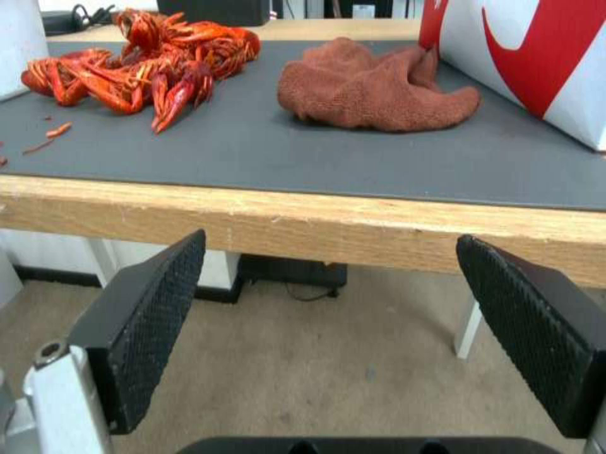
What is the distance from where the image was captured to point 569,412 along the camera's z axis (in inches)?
2.95

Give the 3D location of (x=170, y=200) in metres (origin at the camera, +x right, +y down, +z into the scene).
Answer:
(-0.084, -0.014, 0.193)

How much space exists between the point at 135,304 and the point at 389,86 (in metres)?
0.247

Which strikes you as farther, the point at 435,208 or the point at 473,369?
the point at 473,369

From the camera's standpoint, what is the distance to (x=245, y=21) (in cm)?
72.6

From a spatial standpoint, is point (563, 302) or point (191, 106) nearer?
point (563, 302)

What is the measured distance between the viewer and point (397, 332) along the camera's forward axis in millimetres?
1085

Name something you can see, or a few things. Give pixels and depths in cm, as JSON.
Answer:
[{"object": "rust-brown towel", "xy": [372, 87], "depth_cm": 26.3}]

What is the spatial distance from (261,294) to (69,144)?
3.220 feet

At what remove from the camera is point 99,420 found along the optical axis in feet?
0.205

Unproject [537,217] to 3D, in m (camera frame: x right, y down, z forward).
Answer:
(0.129, -0.006, 0.169)

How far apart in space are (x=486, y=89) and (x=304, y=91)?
204 millimetres

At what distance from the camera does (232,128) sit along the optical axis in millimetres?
269

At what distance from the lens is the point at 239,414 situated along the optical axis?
913 millimetres

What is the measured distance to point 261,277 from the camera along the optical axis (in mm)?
1187

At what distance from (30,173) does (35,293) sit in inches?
53.95

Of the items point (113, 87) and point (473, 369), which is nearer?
point (113, 87)

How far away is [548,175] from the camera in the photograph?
0.199m
